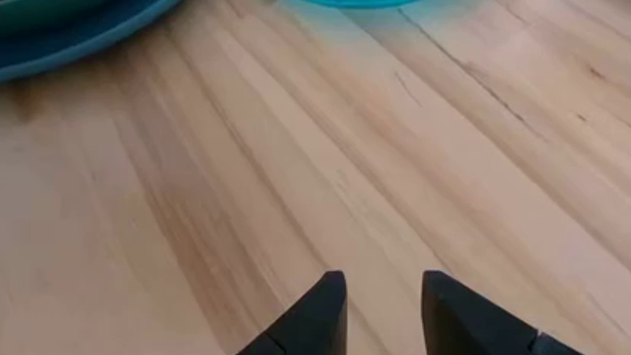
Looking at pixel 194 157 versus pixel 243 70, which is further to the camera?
pixel 243 70

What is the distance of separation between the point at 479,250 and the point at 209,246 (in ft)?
0.37

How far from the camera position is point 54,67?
0.30 metres

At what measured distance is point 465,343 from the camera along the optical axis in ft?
0.26

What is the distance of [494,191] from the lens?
0.21m

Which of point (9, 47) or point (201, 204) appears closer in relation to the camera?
point (201, 204)

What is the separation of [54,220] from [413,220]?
0.547ft

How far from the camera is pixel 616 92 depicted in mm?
227

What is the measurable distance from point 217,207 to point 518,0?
19.8 cm

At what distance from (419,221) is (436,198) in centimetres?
1.3

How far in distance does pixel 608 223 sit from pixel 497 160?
0.05m

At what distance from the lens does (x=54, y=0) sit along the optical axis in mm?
284

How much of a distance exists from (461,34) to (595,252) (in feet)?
0.44

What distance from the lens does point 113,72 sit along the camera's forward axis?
0.949ft

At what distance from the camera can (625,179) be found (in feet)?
0.66

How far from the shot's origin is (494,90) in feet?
0.78

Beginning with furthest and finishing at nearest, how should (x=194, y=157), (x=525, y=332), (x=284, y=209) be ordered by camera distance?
1. (x=194, y=157)
2. (x=284, y=209)
3. (x=525, y=332)

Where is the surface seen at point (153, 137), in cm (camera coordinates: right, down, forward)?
(-8.2, -2.0, 25.6)

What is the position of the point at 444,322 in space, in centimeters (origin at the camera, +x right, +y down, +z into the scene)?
(2.4, 2.7, 8.9)

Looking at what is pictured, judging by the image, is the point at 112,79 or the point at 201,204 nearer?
the point at 201,204

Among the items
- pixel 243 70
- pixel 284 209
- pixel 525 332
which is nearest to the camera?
pixel 525 332

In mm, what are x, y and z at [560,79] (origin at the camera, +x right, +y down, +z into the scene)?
(120, -48, 236)

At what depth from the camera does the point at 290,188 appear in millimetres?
225
